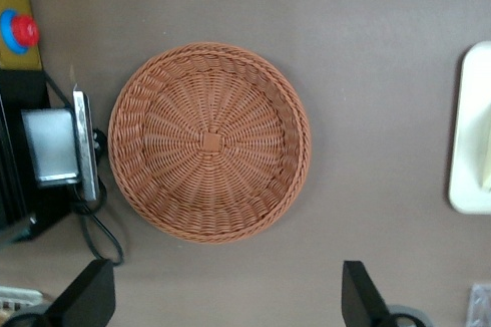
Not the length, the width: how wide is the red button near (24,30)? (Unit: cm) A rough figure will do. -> Roughly 3 centimetres.
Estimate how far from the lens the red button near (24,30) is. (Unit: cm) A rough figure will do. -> Around 51 centimetres.
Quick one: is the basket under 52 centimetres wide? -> Yes.
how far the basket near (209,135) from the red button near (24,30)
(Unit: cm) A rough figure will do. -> They're about 28 centimetres apart.
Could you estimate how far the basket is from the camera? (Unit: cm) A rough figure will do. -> I'd say 59 centimetres.
